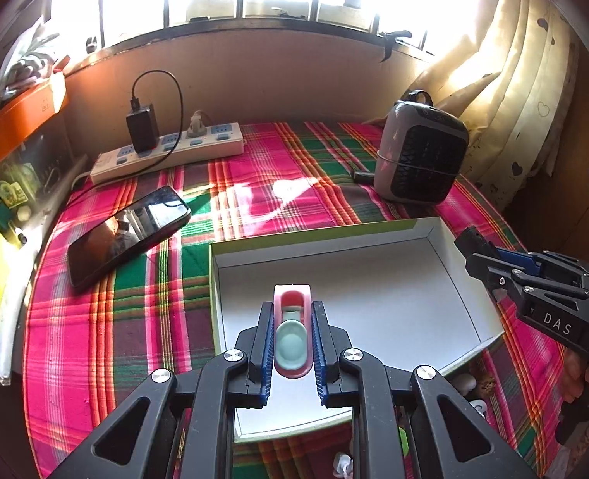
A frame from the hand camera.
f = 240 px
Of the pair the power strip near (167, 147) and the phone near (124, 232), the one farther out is the power strip.
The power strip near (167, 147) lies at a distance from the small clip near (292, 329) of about thirty-two centimetres.
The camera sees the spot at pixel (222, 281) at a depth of twenty centimetres.
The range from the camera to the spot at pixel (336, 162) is thirty-five centimetres.
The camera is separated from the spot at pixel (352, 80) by forty-two centimetres.
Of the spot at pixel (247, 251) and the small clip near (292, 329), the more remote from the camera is the spot at pixel (247, 251).
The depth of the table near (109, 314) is sixteen centimetres.
